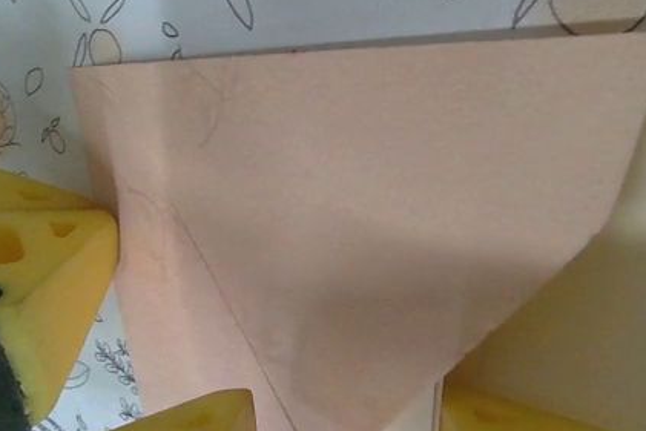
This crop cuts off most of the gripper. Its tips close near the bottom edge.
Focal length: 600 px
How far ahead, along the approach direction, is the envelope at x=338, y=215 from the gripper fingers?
Close to 0.014 m.
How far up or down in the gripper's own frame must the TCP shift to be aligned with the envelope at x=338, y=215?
You'd move 0.028 m up.
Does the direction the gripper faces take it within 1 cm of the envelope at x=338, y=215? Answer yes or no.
No
